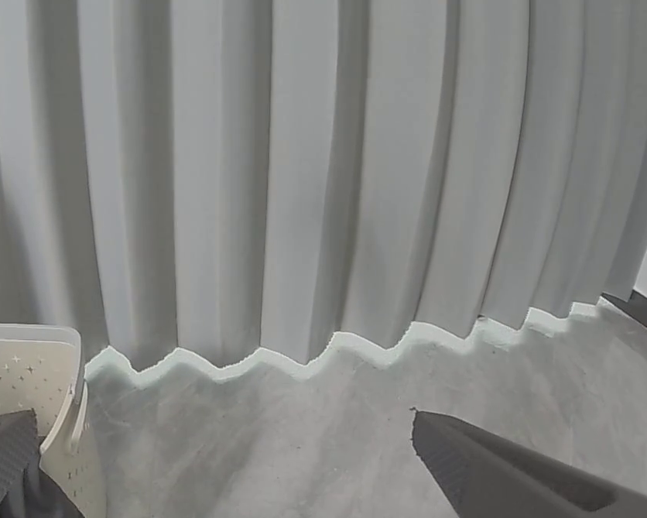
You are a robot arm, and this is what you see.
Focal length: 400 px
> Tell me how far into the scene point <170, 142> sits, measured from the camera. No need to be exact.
76 centimeters
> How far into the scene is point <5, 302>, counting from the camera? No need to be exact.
77 centimeters
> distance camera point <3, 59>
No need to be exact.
56 centimeters
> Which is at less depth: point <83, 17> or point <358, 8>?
point <83, 17>
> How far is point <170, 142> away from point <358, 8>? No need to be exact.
48 centimeters
